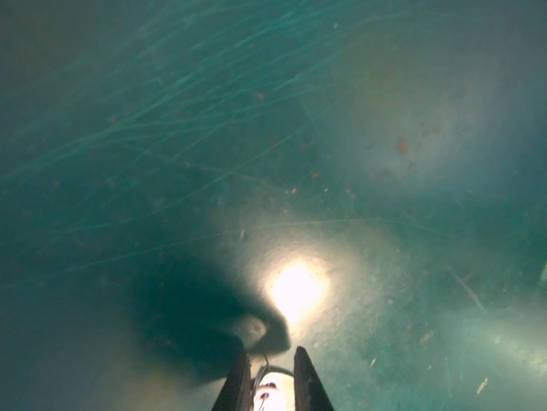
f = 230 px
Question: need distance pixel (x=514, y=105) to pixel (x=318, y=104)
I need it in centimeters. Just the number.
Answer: 11

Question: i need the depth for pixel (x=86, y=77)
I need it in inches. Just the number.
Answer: 3

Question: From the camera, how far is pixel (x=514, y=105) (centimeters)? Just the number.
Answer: 12

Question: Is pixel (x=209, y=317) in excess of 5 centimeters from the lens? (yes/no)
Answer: Yes.

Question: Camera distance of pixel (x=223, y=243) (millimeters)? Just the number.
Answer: 85

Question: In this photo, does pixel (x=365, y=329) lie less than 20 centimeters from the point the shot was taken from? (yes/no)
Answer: Yes.

